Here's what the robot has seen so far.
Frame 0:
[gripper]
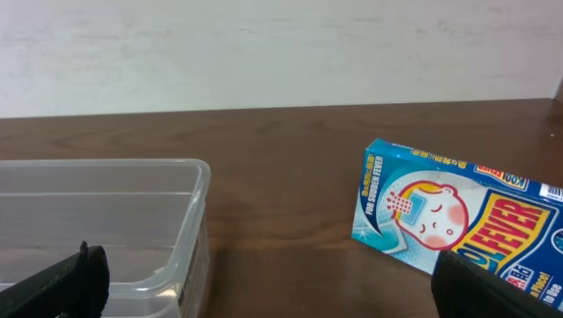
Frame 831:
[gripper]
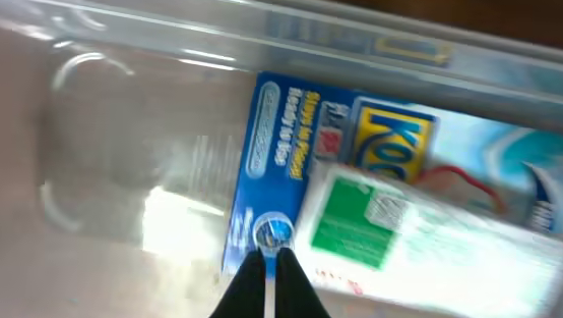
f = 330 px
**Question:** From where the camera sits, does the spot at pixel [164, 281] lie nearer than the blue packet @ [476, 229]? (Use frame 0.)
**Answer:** Yes

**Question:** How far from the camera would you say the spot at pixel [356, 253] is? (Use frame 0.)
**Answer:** About 0.32 metres

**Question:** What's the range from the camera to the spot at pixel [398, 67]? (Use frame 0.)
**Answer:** About 0.59 metres

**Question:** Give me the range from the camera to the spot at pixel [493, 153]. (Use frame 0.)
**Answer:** About 0.47 metres

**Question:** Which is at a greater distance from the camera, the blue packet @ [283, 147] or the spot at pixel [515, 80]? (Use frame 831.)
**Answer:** The spot at pixel [515, 80]

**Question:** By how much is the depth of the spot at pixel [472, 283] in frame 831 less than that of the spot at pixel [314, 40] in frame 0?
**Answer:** 0.41 metres

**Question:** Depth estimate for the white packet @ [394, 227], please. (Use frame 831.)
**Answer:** About 0.14 metres

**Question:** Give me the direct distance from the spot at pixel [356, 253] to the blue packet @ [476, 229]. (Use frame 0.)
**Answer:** About 0.10 metres

